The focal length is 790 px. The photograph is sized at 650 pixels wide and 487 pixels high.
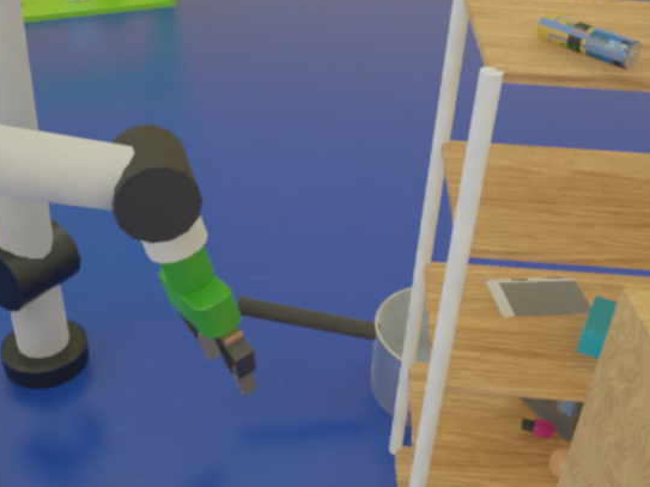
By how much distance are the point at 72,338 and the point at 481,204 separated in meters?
0.603

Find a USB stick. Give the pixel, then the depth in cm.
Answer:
(539, 427), 75.5 cm

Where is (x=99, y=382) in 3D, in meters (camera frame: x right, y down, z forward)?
(-0.280, 0.172, 0.978)

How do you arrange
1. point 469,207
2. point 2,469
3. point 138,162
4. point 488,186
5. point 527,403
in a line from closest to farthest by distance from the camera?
point 469,207, point 488,186, point 138,162, point 527,403, point 2,469

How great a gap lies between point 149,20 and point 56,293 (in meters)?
1.340

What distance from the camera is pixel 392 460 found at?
0.901 meters

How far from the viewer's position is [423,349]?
105.4 centimetres

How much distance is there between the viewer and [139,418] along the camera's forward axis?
0.933 meters

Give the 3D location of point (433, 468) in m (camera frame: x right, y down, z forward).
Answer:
(0.099, 0.205, 0.720)

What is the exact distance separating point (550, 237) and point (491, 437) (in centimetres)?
26.5

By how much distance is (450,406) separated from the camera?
78.6cm

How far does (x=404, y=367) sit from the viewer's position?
2.741ft

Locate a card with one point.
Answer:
[538, 297]

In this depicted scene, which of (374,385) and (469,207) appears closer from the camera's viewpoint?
(469,207)

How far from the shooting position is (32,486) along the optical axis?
844mm

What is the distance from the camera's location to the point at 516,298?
2.367ft

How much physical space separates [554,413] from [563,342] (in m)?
0.116

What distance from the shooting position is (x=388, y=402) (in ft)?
3.122

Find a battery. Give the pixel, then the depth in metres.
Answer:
(589, 40), 0.496 metres

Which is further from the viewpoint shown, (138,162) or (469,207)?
(138,162)
